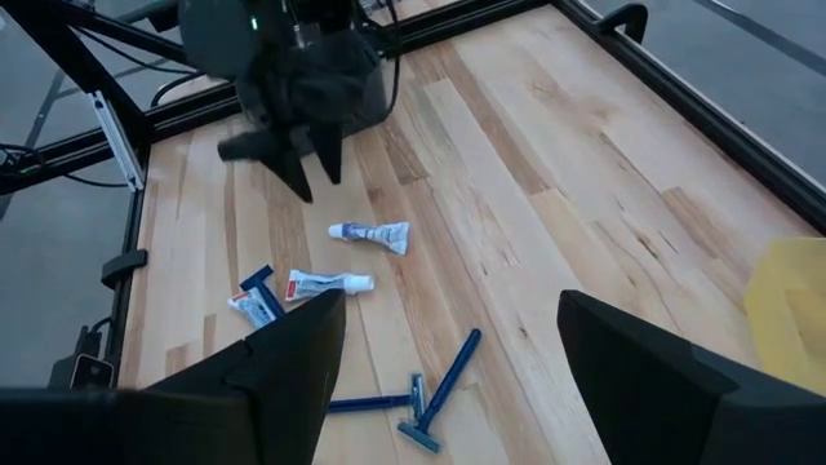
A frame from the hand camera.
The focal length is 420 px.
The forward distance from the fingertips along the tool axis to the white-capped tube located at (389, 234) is 35.0 cm.
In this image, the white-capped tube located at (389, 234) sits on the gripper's left.
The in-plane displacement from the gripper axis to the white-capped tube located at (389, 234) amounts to 3.9 cm left and 11.1 cm down.
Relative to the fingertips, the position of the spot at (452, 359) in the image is lower.
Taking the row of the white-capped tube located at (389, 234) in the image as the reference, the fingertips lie below it.
